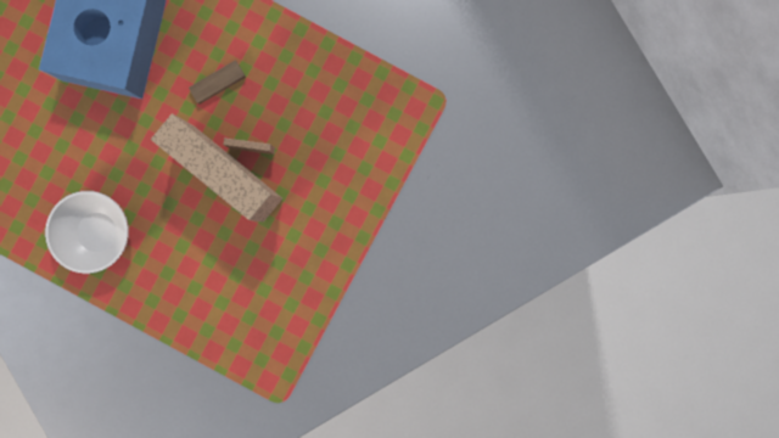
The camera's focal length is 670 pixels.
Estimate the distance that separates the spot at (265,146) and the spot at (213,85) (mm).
approximately 99mm

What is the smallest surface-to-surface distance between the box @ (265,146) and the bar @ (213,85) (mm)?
approximately 56mm

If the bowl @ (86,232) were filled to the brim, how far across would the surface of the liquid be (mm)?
approximately 86mm

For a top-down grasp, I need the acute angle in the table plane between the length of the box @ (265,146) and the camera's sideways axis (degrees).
approximately 8°

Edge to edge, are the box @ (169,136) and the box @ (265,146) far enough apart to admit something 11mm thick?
no

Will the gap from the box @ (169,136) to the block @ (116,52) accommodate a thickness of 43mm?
yes

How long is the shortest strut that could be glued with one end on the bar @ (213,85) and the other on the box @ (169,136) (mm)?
approximately 26mm

